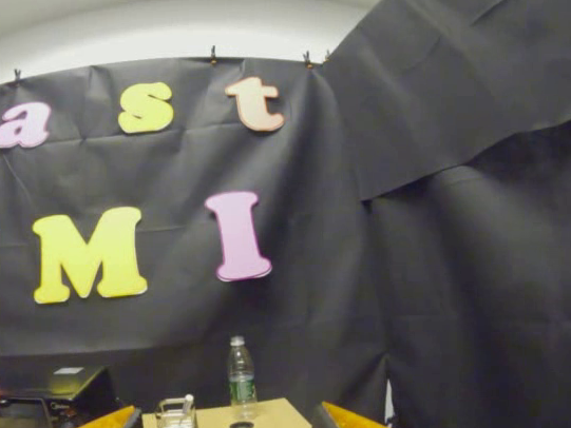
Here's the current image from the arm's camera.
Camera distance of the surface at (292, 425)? approximately 0.606 m
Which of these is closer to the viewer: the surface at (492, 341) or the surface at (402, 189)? the surface at (492, 341)
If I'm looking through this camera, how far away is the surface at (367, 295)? approximately 1.038 m
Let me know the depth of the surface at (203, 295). approximately 0.942 m
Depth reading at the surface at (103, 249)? approximately 0.918 m
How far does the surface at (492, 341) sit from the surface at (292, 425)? approximately 0.529 m
